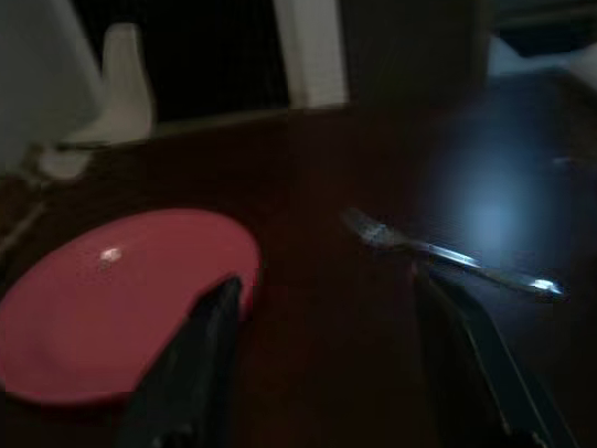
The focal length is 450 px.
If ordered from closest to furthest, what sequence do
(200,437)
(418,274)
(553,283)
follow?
(200,437) → (418,274) → (553,283)

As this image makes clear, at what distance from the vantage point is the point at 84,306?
1.224 feet

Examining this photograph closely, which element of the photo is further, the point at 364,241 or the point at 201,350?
the point at 364,241

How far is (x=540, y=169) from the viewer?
1.436ft

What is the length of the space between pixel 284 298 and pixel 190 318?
0.244m

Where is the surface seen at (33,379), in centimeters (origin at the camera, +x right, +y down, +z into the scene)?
(-18.6, 10.9, 30.7)

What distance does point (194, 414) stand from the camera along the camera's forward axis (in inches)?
2.57

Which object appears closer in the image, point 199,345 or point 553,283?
point 199,345

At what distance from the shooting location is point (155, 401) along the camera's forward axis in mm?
67

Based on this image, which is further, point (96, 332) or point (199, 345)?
point (96, 332)

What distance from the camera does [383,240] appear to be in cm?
37.5

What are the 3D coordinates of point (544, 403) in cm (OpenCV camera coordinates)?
(3.7, 2.7, 6.7)

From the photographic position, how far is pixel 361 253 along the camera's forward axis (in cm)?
36.3

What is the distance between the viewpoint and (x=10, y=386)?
0.987 feet

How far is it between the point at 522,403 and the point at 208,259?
337 mm

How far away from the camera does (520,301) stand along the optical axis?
0.304 meters

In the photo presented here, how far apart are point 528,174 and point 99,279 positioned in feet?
1.359

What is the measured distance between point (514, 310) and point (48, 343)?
13.54 inches

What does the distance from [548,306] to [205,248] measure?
26.9 centimetres

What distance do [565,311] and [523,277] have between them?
0.038 meters

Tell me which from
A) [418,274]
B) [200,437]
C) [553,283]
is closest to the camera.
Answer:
[200,437]

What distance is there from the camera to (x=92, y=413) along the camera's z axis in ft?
0.926

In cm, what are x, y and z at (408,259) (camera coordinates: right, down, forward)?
(8.7, 2.8, 35.2)
